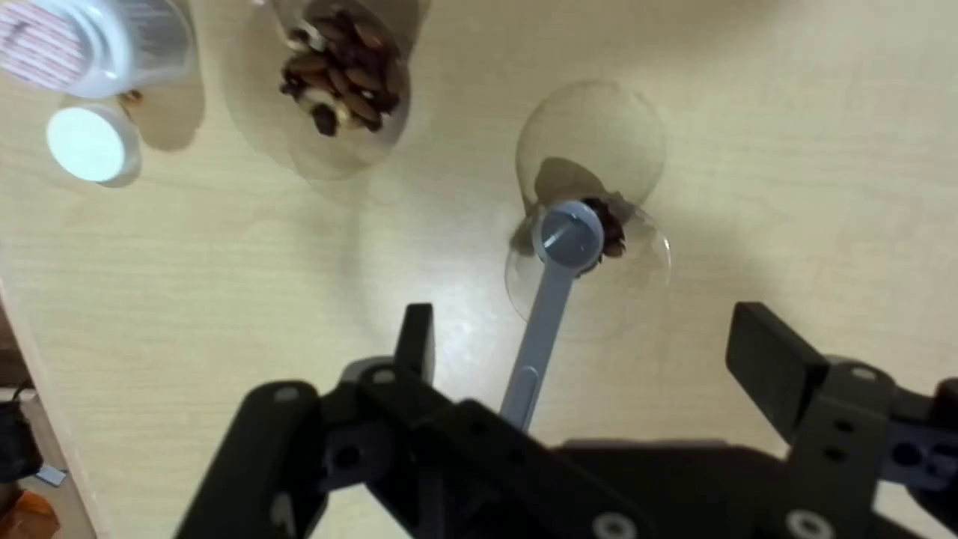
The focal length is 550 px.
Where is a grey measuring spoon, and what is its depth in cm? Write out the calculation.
Position in the image: (540, 329)
Opposite edges: (539, 391), (573, 200)
Size in pixels = sqrt((573 - 539)**2 + (391 - 200)**2) = 194 px
Real size ~ 11.2 cm
Depth = focal length * real size / size in pixels = 550 * 11.2 / 194 = 31.8 cm
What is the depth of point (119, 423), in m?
0.43
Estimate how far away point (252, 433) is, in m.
0.10
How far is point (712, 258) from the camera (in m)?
0.36
